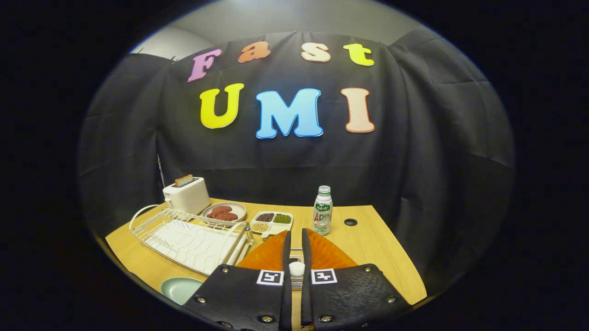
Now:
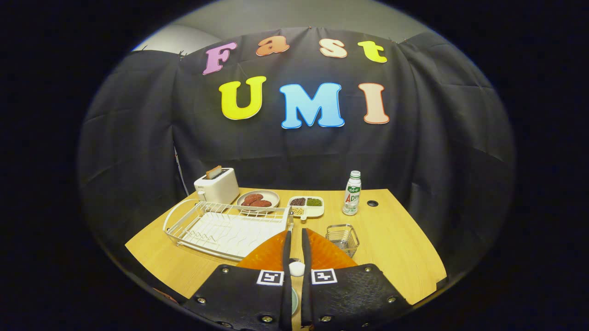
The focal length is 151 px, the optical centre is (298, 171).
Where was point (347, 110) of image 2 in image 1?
[327, 118]
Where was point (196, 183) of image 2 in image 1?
[164, 190]
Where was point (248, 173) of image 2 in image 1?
[222, 184]
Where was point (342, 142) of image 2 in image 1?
[321, 153]
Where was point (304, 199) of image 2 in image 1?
[273, 215]
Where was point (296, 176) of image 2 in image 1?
[270, 189]
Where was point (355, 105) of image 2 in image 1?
[336, 112]
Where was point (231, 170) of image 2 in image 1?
[201, 179]
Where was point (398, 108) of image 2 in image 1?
[385, 115]
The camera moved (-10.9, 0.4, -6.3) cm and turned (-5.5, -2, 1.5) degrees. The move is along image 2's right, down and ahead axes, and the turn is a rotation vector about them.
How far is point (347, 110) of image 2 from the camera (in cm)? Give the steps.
Match in image 1: (327, 118)
Lens distortion: too large to triangulate
Depth by eye ≈ 73.5 cm
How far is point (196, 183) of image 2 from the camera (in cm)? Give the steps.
Match in image 1: (164, 190)
Lens distortion: too large to triangulate
Depth by eye ≈ 52.8 cm
